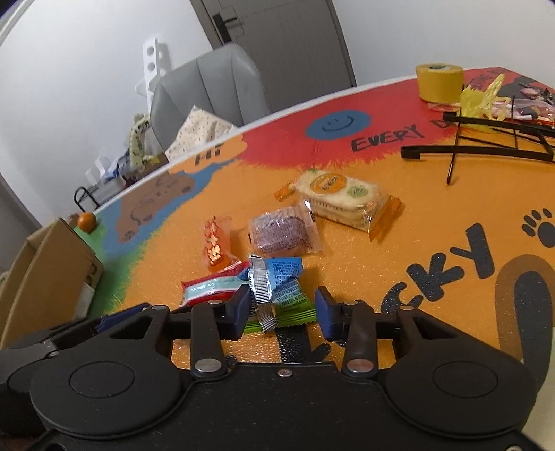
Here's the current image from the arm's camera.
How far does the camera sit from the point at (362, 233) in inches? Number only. 7.9
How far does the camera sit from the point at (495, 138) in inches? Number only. 8.5
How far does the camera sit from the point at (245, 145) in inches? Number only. 15.3
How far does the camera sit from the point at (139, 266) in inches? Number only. 10.7
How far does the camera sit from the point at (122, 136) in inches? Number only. 64.1
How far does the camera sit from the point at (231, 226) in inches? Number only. 10.2
